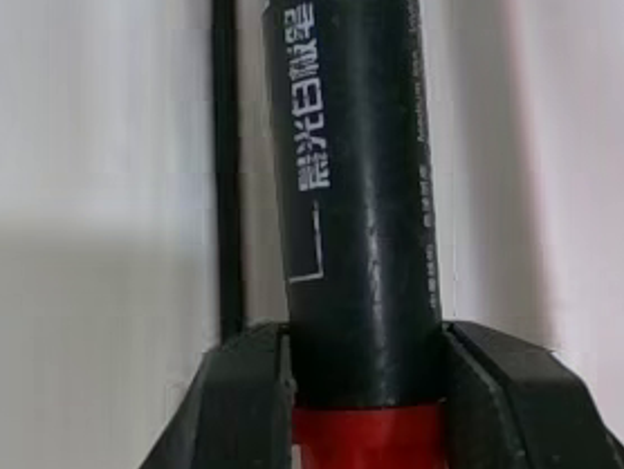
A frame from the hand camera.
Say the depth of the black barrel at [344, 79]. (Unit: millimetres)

The depth is 99mm.

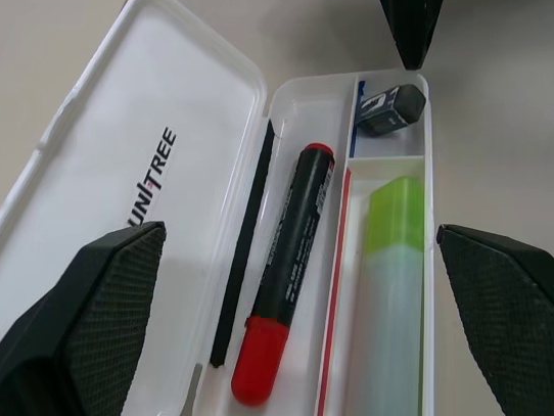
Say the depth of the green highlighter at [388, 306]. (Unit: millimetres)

The depth is 139mm.

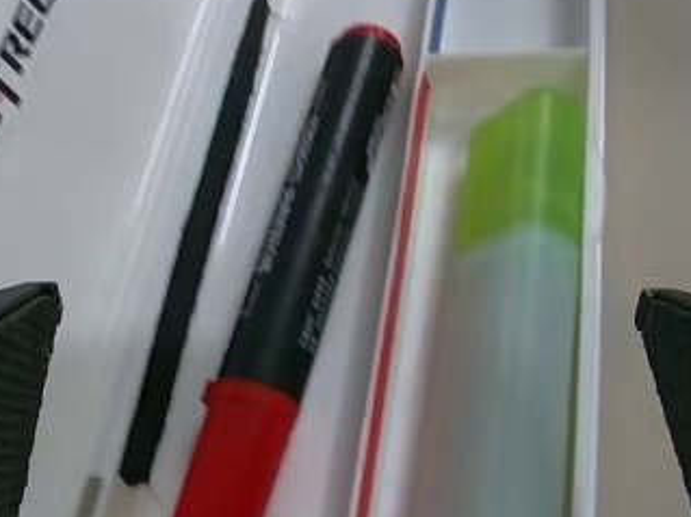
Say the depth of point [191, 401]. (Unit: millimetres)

The depth is 156mm.

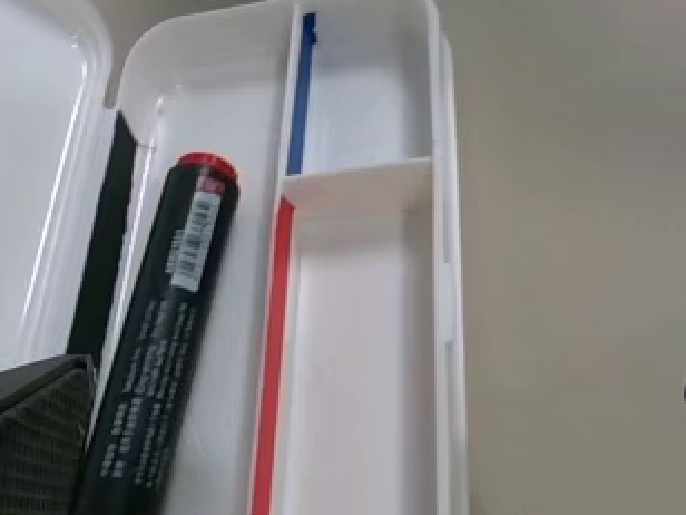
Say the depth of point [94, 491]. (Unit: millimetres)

The depth is 152mm.

